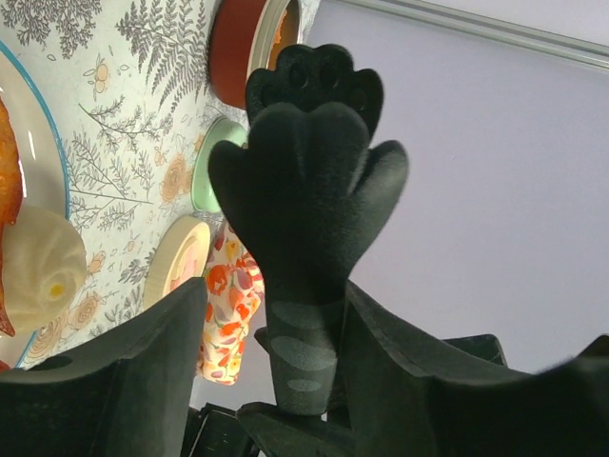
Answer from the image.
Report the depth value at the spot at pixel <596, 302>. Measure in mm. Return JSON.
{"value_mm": 773}
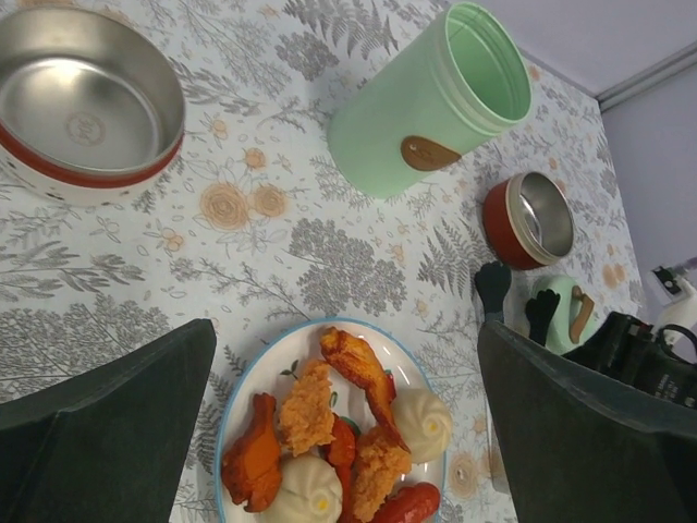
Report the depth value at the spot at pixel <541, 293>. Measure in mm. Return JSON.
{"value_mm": 550}
